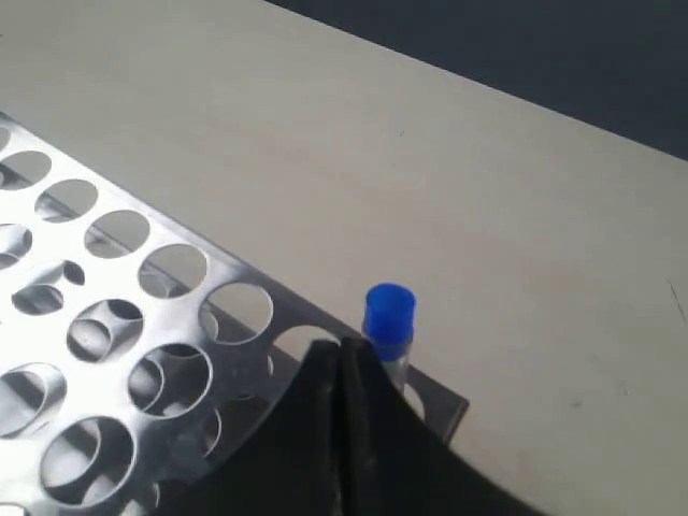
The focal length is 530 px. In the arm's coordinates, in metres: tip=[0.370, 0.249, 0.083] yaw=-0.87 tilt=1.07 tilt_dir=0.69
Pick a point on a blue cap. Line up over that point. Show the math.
Blue cap: pixel (390, 303)
Spot straight below the gripper: (327, 508)
Error right in the picture ≈ 0.010 m
Error up in the picture ≈ 0.011 m
Picture right, in the arm's axes = (cos(yaw), sin(yaw)) = (cos(-0.87), sin(-0.87)) = (0.645, -0.764)
Picture up, in the arm's axes = (-sin(yaw), cos(yaw)) = (0.764, 0.645)
Move = error right * picture right + error up * picture up = 0.010 * (0.645, -0.764) + 0.011 * (0.764, 0.645) = (0.015, -0.001) m
Goal = tip + move = (0.370, 0.249) + (0.015, -0.001) = (0.385, 0.248) m
Distance to move = sqrt(0.015^2 + (-0.001)^2) = 0.015 m
Lined up before moving (within 0.02 m)? 0.015 < 0.02, so yes
